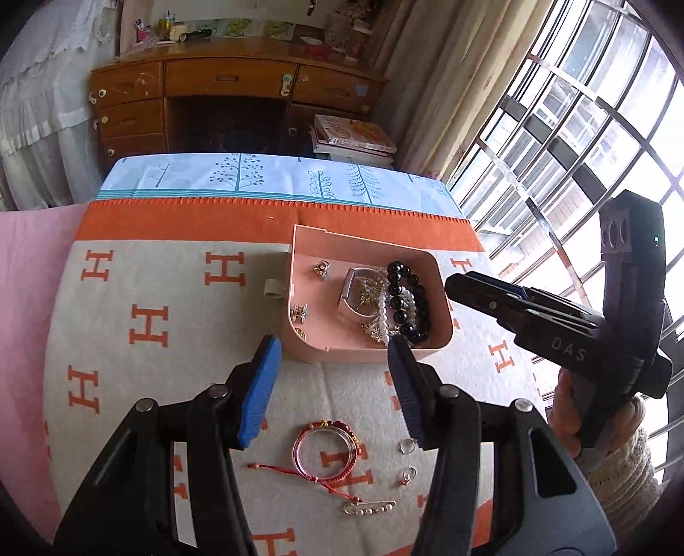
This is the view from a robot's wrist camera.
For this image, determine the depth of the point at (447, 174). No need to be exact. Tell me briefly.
Roughly 67 centimetres.
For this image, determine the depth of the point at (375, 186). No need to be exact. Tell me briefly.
Roughly 45 centimetres.
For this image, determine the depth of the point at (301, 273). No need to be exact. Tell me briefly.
Roughly 30 centimetres.
